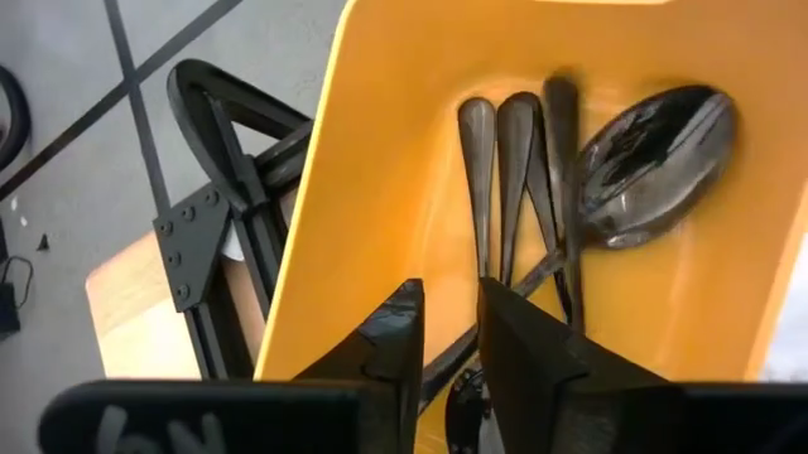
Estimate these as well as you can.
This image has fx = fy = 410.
my fingertips and the orange bin near x=380, y=165: how far apart?
approximately 0.076 metres
